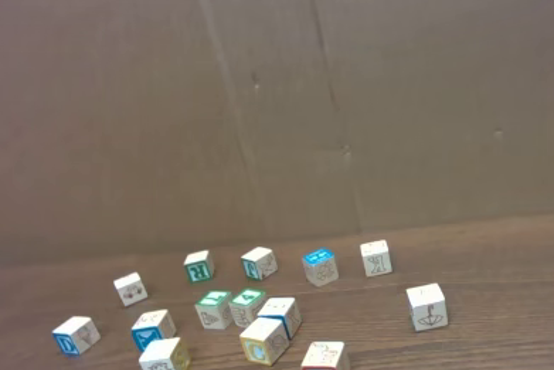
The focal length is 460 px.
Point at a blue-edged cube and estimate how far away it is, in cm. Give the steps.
Position in the image: (155, 328)
Opposite edges: (133, 337), (170, 319)
Apparent span = sqrt((170 - 133)^2 + (337 - 319)^2) = 41 px
Physical span ≈ 4.1 cm
Depth = focal length * physical span / apparent span = 460 * 4.1 / 41 = 46.0 cm
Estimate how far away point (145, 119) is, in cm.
66.9
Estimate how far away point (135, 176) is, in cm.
72.1
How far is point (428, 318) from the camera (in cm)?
41.5
